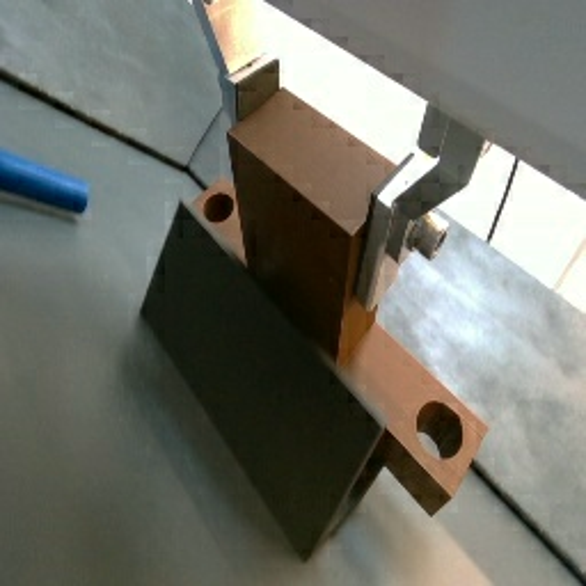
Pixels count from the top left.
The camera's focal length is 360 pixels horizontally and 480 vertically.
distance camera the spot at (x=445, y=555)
~18.4 cm
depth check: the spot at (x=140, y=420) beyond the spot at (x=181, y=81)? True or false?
false
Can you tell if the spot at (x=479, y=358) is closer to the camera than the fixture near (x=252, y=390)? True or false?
false
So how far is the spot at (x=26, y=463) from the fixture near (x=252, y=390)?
~7.4 cm
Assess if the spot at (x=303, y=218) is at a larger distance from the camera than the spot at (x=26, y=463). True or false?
true
